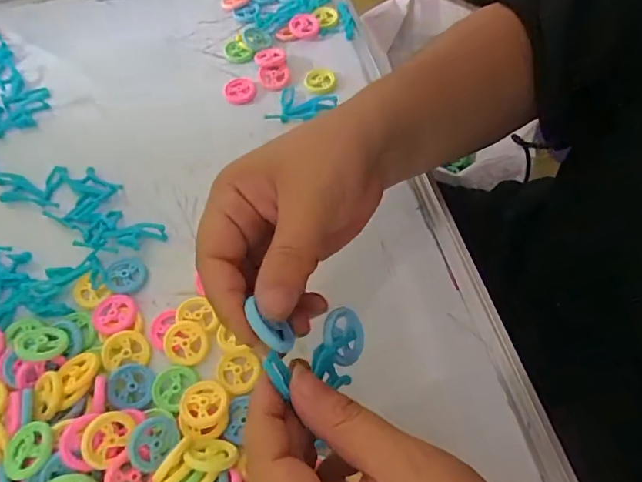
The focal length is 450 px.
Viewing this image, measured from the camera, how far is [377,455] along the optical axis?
174mm

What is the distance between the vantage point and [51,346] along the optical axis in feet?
0.968

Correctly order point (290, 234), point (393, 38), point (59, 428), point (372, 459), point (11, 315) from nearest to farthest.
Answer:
point (372, 459), point (290, 234), point (59, 428), point (11, 315), point (393, 38)

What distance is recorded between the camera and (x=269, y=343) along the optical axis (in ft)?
0.649

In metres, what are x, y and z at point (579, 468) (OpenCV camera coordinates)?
(0.212, 0.187, 0.363)

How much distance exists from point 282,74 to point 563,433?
1.351ft

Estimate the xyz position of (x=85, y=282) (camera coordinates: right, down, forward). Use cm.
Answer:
(-17.3, 3.0, 33.6)

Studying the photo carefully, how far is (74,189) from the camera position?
377 mm

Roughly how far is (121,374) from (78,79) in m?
0.317

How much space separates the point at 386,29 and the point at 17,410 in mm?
677

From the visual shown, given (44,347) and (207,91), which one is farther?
(207,91)

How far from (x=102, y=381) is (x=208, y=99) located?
269 millimetres

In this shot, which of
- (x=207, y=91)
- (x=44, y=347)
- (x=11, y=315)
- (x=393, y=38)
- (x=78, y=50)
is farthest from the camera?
(x=393, y=38)

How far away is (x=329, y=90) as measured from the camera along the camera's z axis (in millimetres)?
423

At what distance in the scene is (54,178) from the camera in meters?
0.385

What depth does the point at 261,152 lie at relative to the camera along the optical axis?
230mm

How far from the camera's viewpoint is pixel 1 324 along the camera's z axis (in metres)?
0.322

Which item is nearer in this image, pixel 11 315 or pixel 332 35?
pixel 11 315

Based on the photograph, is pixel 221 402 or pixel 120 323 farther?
pixel 120 323

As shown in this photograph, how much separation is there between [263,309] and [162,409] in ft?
0.455

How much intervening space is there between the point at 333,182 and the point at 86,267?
0.218m

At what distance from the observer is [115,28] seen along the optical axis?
50.5cm

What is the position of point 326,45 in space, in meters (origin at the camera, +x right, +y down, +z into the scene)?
(0.006, -0.196, 0.460)
